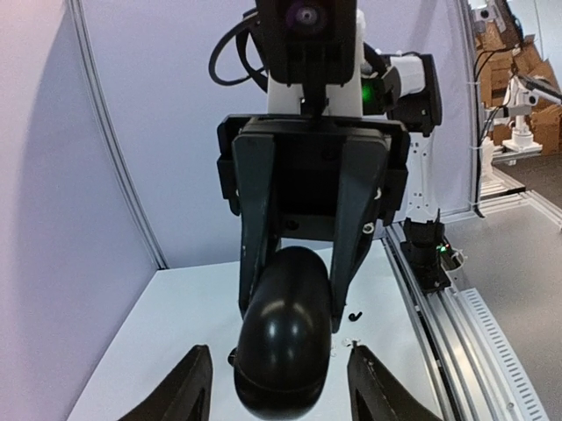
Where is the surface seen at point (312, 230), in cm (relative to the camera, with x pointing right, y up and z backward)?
(1.8, -1.3, -16.0)

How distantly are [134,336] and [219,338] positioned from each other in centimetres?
23.4

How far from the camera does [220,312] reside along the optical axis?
669 mm

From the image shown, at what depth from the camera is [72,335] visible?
517mm

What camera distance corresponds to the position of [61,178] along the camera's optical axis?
585 millimetres

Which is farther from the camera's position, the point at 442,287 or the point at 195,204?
the point at 195,204

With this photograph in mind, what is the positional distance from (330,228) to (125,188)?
84.7cm

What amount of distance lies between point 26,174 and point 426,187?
0.815 metres

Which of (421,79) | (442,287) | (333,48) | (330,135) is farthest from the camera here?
(442,287)

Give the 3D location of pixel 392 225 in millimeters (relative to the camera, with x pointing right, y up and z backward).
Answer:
(335, -57, -830)

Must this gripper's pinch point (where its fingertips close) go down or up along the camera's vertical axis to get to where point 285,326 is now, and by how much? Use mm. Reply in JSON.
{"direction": "up", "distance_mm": 22}

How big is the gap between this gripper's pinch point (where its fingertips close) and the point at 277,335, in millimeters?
31

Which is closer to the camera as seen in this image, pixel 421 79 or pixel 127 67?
pixel 421 79

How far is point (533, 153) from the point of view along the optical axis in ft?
3.287

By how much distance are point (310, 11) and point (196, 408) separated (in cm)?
14.1

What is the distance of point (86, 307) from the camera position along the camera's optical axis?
1.931 feet

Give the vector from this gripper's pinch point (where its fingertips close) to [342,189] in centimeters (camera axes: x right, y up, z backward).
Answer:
(2.6, 5.9, -2.9)

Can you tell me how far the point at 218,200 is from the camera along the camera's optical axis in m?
0.849

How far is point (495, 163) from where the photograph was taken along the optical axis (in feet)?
3.379

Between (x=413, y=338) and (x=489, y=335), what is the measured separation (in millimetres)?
148

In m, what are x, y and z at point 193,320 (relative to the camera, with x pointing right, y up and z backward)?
(-0.201, -0.272, -0.658)

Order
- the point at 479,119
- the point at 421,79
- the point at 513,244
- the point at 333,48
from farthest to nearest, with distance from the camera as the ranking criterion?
1. the point at 479,119
2. the point at 513,244
3. the point at 421,79
4. the point at 333,48

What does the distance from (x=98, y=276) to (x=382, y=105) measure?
0.741 metres

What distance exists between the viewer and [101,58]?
0.691m

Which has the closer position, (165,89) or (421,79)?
(421,79)

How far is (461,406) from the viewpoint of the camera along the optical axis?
12.68 inches

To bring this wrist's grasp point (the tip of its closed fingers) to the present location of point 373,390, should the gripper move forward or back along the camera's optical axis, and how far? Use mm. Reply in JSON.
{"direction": "back", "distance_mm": 22}
